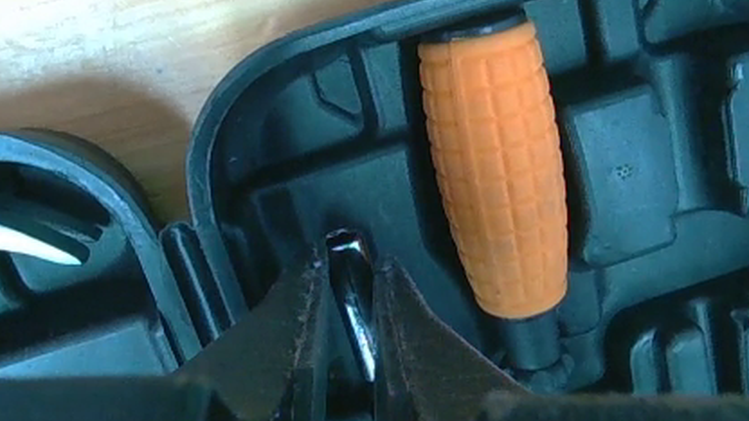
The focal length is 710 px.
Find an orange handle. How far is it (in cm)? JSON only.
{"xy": [494, 137], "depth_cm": 13.8}
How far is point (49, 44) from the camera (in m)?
0.151
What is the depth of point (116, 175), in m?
0.143
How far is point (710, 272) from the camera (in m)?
0.172
